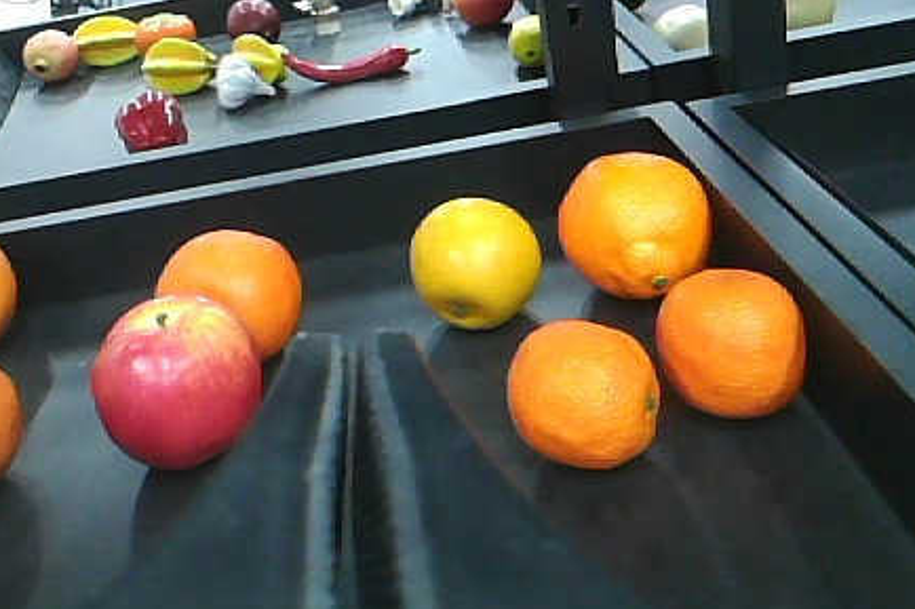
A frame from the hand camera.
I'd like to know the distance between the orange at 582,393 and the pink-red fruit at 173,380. 218 mm
